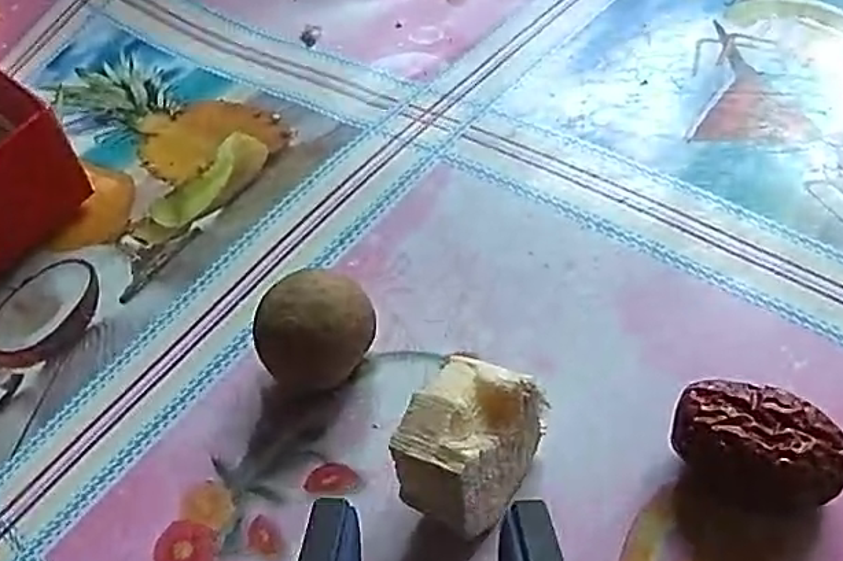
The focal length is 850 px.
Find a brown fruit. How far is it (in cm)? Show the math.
Location: (315, 323)
Edge pixels: (256, 345), (373, 315)
Size in the image = sqrt((373 - 256)^2 + (345 - 315)^2) = 121 px
Real size: about 2.2 cm
Depth = focal length * real size / size in the image = 850 * 2.2 / 121 = 15.5 cm
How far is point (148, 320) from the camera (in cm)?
18.0
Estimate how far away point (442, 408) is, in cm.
13.0
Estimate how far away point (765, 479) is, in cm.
12.2
